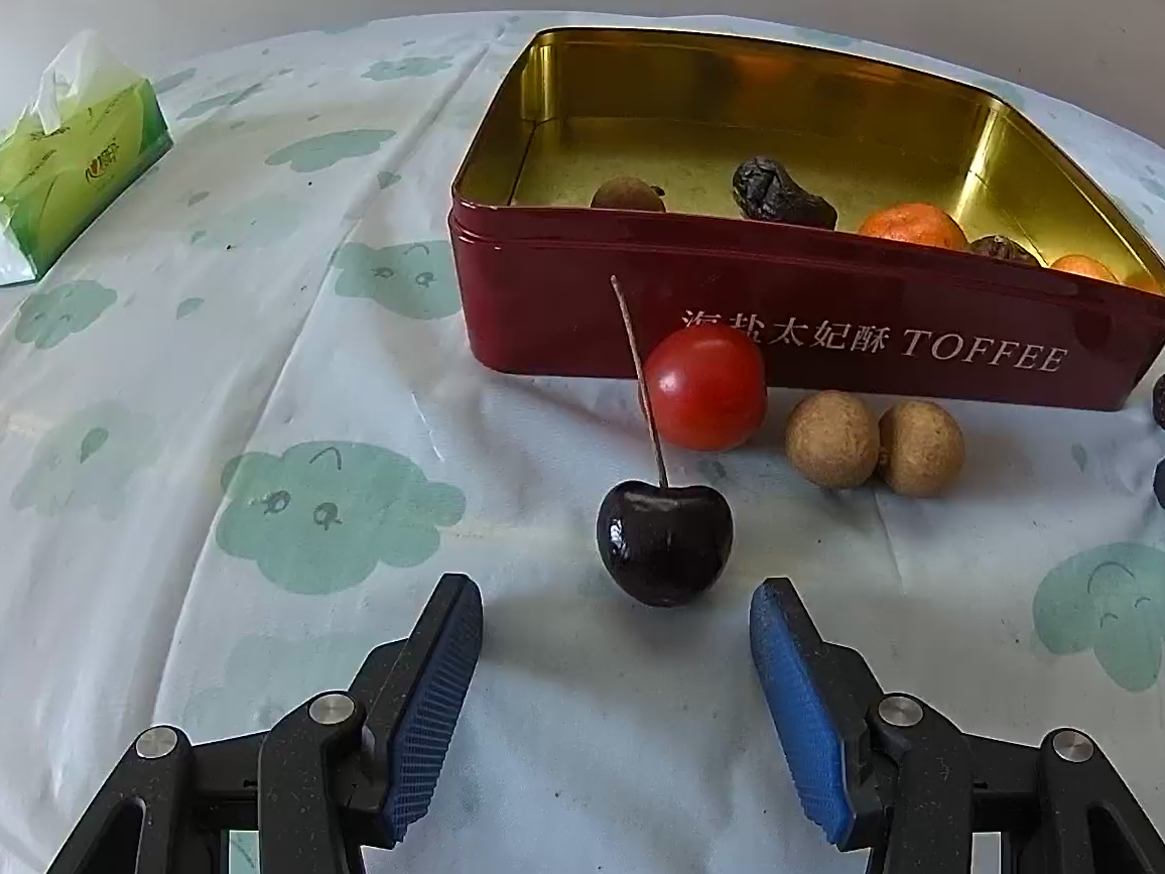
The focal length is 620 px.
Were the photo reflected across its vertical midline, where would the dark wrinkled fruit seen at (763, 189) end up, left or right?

Left.

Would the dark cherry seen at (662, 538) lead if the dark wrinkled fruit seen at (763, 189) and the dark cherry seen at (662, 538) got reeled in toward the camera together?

Yes.

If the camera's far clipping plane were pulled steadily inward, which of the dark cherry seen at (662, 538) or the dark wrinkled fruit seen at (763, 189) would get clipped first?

The dark wrinkled fruit.

